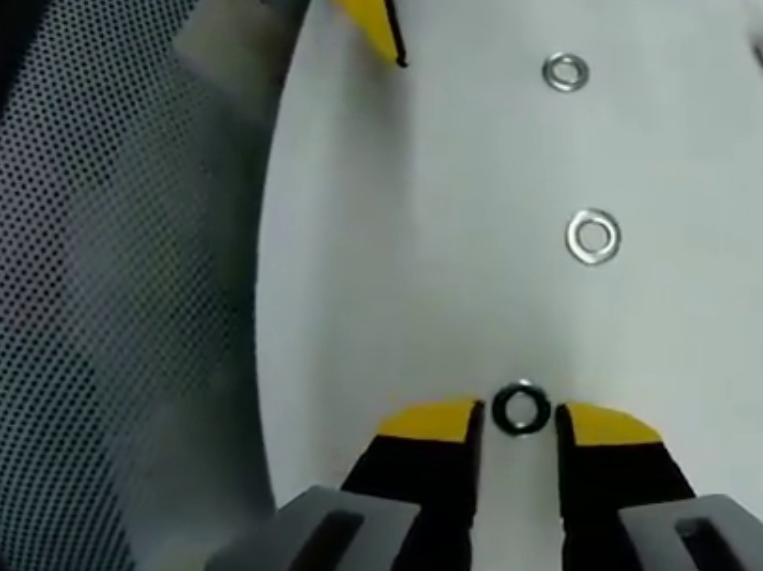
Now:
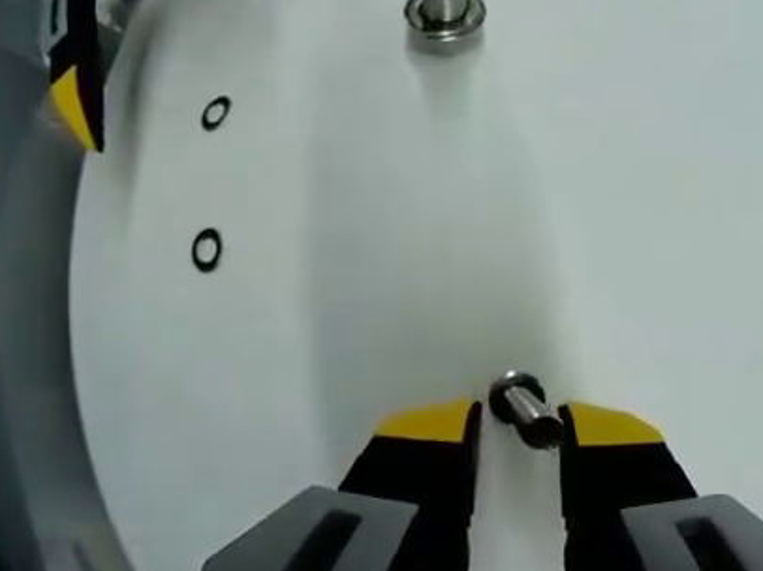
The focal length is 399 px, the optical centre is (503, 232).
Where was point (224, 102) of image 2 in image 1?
[576, 64]
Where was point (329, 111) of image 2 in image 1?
[714, 110]
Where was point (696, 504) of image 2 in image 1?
on the gripper
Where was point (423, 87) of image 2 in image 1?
out of view
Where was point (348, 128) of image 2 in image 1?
[736, 133]
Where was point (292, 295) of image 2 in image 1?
[708, 299]
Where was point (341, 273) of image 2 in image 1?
[752, 277]
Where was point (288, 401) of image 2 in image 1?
[694, 412]
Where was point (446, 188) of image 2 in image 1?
out of view
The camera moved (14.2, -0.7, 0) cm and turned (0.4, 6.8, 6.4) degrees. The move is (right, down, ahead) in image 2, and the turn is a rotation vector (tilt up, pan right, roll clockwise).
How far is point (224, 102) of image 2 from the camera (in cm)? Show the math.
Match in image 1: (576, 64)
Lens distortion: too large to triangulate
Depth ≈ 15.6 cm
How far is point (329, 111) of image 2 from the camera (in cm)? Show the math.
Match in image 1: (714, 110)
Lens distortion: too large to triangulate
Depth ≈ 15.8 cm
